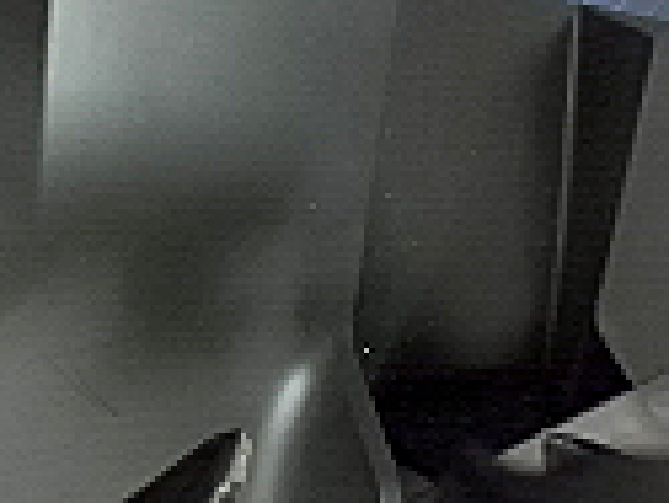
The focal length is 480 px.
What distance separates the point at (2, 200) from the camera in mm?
131 mm
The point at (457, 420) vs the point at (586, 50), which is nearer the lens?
the point at (457, 420)
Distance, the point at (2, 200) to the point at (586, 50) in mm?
338 mm
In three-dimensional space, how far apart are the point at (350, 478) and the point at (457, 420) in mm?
101 mm
